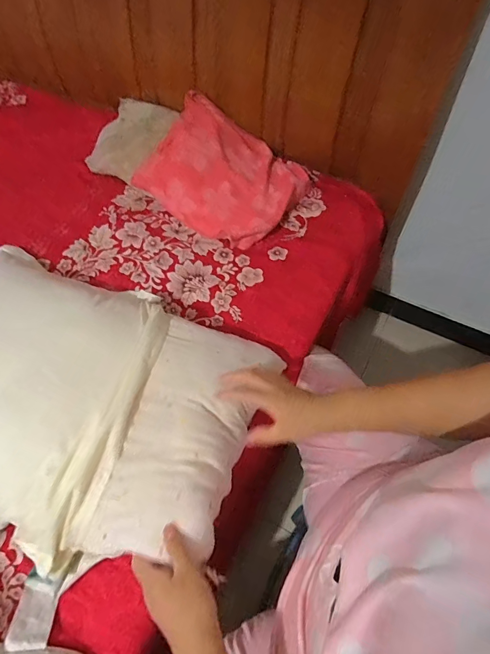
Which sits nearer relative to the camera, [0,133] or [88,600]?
[88,600]

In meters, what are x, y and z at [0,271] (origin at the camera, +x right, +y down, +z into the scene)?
(-0.431, -0.097, 0.670)

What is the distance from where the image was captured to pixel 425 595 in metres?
0.26

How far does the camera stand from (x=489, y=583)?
23.7cm

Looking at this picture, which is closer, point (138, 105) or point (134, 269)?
point (134, 269)

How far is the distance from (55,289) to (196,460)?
0.39 m

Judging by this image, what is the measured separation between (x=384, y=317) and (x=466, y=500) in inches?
41.77

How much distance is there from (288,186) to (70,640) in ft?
2.97

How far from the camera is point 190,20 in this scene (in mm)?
838

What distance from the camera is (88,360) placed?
564 mm

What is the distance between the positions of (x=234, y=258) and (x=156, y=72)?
21.90 inches

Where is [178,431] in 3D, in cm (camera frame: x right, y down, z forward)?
(-8.9, 14.0, 50.9)

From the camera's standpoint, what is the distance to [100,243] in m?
0.88

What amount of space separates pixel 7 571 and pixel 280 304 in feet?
2.02

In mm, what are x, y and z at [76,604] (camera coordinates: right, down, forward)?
(-229, 376, 514)

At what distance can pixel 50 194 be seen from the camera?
0.98 metres

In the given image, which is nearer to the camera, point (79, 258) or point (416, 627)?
point (416, 627)

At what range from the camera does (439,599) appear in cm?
25.0

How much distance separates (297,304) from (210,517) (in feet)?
1.48

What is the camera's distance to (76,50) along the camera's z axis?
1.04 m

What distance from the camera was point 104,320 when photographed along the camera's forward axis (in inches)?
23.67

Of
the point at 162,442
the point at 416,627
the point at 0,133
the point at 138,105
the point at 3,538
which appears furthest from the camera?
the point at 0,133

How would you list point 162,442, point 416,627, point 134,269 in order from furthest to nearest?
point 134,269
point 162,442
point 416,627
